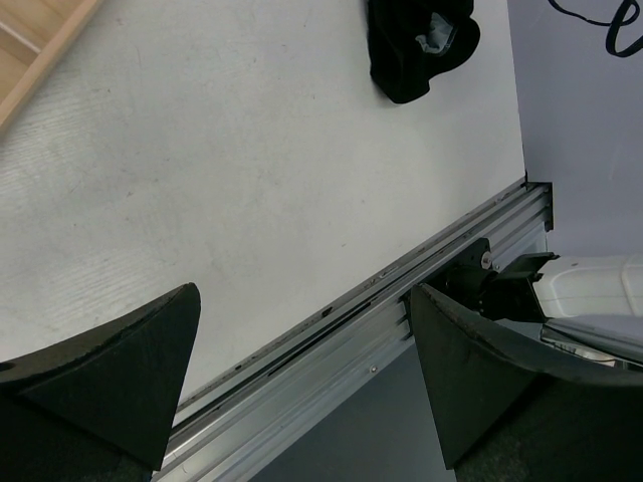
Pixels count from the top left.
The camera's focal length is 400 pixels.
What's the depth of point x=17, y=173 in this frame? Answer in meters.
~0.274 m

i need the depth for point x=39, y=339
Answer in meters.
~0.293 m

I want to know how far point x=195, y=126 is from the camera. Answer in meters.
~0.343 m

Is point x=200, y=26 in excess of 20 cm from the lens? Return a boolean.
true

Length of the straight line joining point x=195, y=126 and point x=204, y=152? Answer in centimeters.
~2.3 cm

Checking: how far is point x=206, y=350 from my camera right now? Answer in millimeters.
~374 mm

